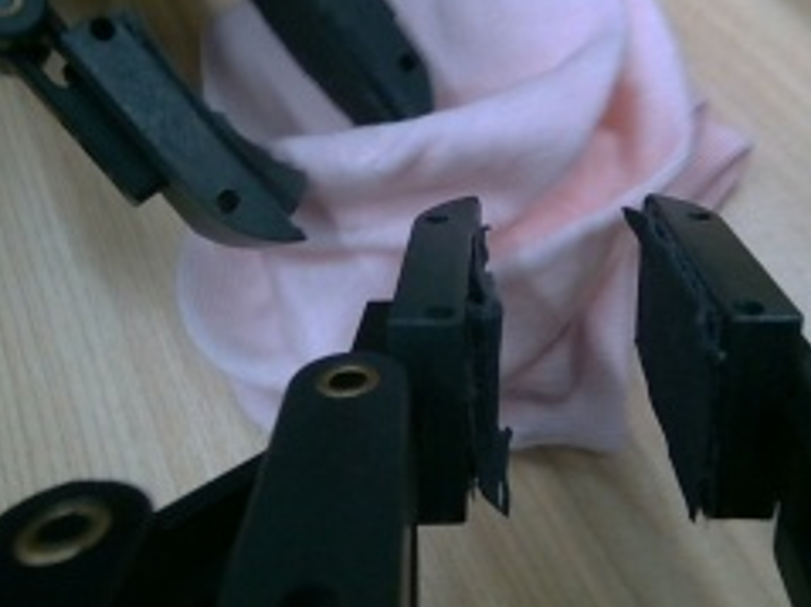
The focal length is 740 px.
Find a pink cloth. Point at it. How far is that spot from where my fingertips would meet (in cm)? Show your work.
Where the fingertips would meet: pixel (559, 249), depth ≈ 11.2 cm
Pink cloth: pixel (568, 130), depth ≈ 10.3 cm
Ahead = object depth - fingertip depth = 10.3 - 11.2 = -0.9 cm
Right of the fingertips ≈ 0.1 cm
Down from the fingertips ≈ -1.7 cm
Total distance = √(ahead² + right² + down²) = √((-0.9)² + 0.1² + (-1.7)²) = 1.9 cm
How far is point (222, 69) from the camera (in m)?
0.150
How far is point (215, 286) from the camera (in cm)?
13.6
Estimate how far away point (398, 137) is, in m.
0.104
